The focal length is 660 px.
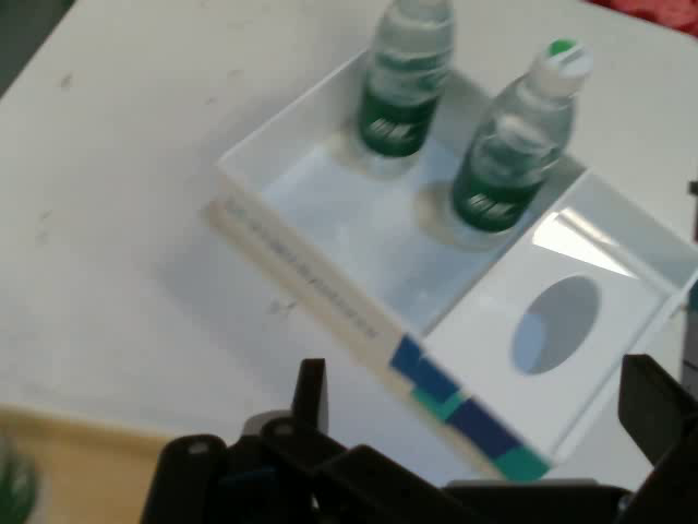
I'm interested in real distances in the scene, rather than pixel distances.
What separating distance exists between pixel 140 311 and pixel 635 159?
449 millimetres

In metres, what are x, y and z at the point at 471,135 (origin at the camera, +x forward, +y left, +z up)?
(0.545, -0.100, 0.103)

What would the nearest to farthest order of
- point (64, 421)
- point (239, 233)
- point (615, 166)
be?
point (64, 421), point (239, 233), point (615, 166)

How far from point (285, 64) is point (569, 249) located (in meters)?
0.302

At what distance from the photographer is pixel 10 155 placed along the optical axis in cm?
53.2

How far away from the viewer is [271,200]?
0.535 metres

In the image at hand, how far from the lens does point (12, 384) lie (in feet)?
1.469

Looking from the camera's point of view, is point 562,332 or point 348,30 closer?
point 562,332

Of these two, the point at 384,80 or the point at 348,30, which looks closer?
the point at 384,80

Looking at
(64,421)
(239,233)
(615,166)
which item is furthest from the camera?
(615,166)

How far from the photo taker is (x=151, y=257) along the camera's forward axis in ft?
1.652

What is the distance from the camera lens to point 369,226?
535 millimetres

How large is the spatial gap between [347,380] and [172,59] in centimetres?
33.4

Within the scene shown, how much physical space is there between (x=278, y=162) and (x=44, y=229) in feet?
0.606

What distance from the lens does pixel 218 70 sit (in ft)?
1.959

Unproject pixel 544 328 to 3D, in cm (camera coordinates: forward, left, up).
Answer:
(51.2, -15.1, -5.2)

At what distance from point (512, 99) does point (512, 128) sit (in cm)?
1.7

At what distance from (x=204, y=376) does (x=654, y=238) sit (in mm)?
350

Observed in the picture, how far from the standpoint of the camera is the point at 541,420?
1.548 ft

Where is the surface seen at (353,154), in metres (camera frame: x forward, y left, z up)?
(0.563, -0.003, 0.091)

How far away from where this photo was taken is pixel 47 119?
0.553 metres

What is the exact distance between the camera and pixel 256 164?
501 mm
